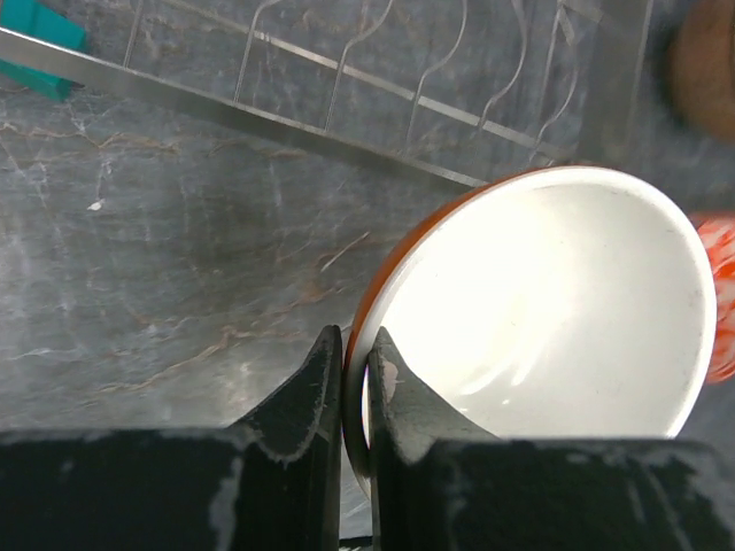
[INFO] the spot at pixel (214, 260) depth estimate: 233 mm.
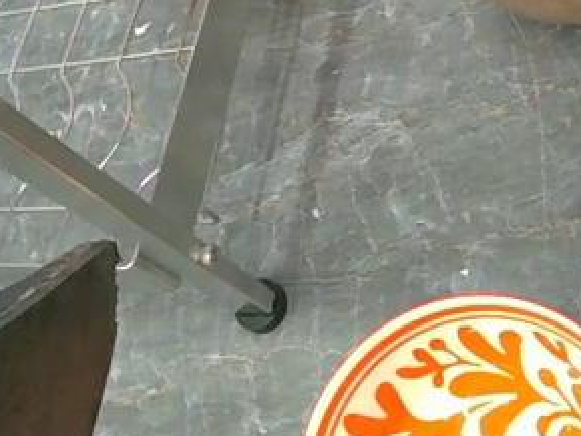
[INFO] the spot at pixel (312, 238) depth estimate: 392 mm.
